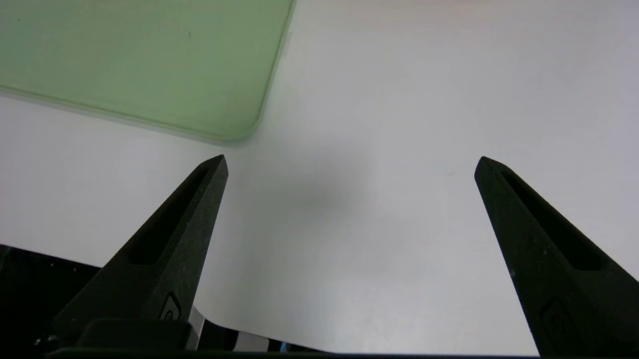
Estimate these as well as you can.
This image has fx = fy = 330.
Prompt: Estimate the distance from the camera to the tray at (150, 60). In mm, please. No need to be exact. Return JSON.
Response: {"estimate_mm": 338}

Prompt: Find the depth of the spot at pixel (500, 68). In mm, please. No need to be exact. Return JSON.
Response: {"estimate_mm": 351}

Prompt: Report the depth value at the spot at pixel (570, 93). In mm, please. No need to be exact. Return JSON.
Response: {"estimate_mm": 347}

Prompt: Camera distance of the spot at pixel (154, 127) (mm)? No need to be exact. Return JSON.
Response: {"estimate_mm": 325}

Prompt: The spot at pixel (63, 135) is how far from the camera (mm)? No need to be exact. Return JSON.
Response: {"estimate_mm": 322}

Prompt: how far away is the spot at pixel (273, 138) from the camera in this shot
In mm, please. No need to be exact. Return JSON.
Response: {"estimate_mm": 327}

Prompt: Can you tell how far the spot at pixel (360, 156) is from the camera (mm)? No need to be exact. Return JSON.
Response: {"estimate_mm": 325}

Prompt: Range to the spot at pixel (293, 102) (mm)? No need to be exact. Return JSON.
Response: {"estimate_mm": 335}

